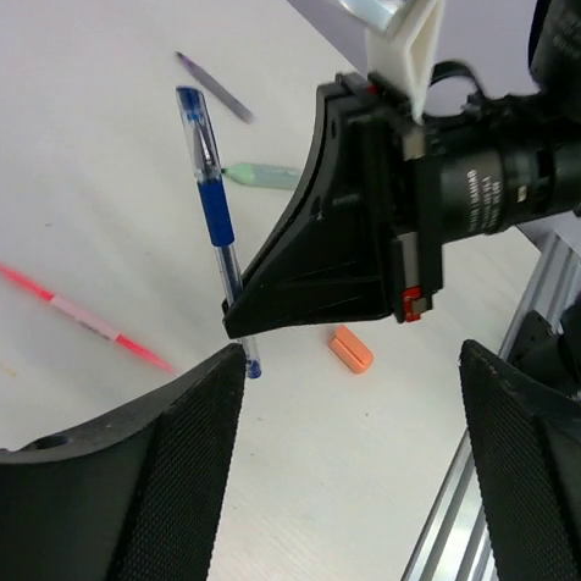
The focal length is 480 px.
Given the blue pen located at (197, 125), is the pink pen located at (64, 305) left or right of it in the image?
left

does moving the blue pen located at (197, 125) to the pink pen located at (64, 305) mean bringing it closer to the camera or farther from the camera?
farther

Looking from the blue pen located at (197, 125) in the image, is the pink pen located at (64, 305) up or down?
down

